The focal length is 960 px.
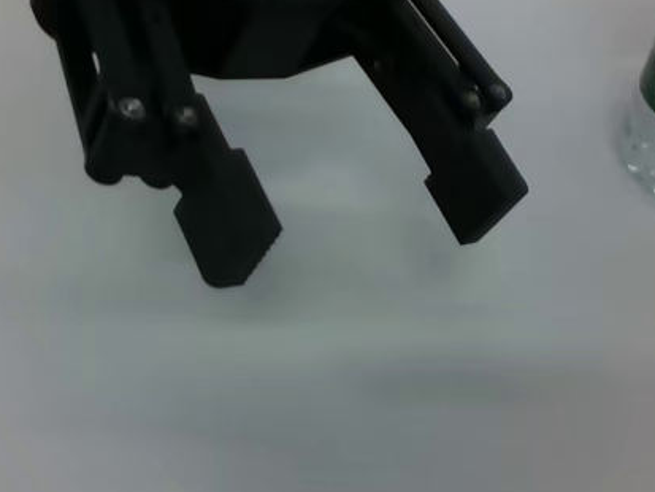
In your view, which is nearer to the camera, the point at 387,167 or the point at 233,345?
the point at 233,345

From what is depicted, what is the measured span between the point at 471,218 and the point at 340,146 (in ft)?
0.388

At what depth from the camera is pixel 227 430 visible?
0.242 m

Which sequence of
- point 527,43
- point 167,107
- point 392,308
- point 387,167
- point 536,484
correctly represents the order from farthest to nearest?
point 527,43 → point 387,167 → point 392,308 → point 536,484 → point 167,107

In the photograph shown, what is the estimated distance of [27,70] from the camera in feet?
1.127

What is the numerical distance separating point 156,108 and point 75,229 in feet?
0.393

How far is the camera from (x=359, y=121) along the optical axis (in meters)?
0.345

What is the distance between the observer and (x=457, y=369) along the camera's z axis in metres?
0.266

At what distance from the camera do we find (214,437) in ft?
0.787

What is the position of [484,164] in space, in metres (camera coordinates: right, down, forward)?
(0.035, -0.018, 0.216)

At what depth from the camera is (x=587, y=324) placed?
0.931 feet

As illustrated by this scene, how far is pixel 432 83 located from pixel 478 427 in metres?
0.091

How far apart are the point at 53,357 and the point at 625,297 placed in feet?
0.554

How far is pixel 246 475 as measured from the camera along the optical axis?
0.764 ft

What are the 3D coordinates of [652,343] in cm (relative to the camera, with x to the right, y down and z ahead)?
(9.4, 2.8, 28.1)

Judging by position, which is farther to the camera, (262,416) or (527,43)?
(527,43)

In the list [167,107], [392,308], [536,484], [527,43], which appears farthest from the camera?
[527,43]

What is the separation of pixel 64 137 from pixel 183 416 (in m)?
0.121

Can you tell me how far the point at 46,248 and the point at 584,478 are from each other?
0.163m

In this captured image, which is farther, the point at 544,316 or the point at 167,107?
the point at 544,316

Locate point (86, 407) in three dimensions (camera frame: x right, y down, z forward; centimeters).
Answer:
(-6.1, 4.1, 24.2)

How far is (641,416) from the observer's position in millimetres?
261

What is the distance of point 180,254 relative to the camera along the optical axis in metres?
0.286
